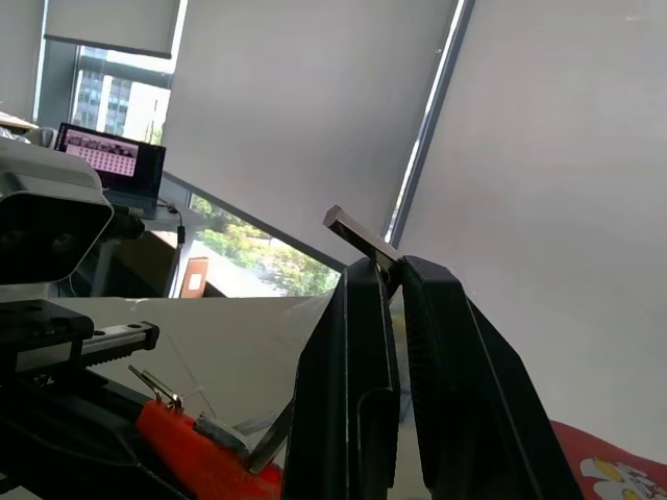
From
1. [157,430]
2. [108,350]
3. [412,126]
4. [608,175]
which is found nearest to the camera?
[157,430]

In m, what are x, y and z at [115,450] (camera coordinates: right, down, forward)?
(-0.054, 0.052, 0.104)

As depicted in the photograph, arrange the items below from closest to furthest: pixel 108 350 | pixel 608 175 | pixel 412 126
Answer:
1. pixel 108 350
2. pixel 608 175
3. pixel 412 126

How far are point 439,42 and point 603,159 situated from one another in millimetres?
416

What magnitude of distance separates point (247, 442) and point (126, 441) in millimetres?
32

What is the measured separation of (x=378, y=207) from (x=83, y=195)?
865mm

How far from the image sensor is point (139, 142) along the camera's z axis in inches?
52.45

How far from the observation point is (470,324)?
70 mm

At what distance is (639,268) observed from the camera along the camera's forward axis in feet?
2.096

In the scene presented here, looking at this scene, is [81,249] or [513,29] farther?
[513,29]

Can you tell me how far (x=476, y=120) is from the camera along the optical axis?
2.705 feet

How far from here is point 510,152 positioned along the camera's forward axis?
2.556ft

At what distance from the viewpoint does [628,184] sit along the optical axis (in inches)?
25.69

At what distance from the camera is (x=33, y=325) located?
0.135 m

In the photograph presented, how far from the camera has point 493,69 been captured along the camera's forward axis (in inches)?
31.69

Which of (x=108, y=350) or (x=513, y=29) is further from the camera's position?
(x=513, y=29)

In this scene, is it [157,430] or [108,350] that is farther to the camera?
[108,350]

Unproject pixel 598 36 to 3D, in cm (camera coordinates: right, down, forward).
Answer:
(45.6, -35.8, 68.7)

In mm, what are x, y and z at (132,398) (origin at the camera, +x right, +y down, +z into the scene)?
(-62, 47, 130)

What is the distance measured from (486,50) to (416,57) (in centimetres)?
15.5

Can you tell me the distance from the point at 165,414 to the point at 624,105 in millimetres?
810

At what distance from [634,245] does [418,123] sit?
47.2 cm

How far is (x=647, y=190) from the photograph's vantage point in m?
0.636
